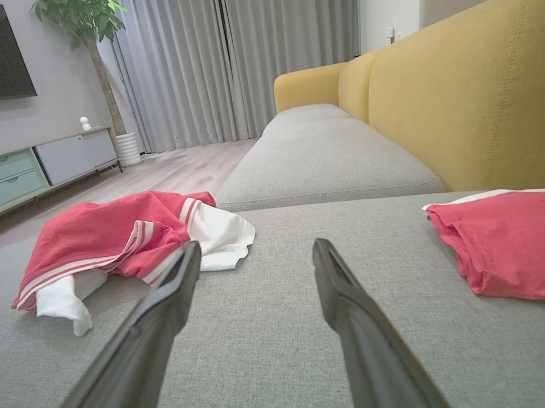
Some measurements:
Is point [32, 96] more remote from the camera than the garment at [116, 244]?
yes
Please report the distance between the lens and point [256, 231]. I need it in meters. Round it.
Close to 0.39 meters.
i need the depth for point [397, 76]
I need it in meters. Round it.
Around 1.05 meters.
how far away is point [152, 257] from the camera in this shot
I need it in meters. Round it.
0.28 meters from the camera.
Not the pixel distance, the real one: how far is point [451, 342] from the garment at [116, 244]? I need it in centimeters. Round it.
About 33 centimeters apart.
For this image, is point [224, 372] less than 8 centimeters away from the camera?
no
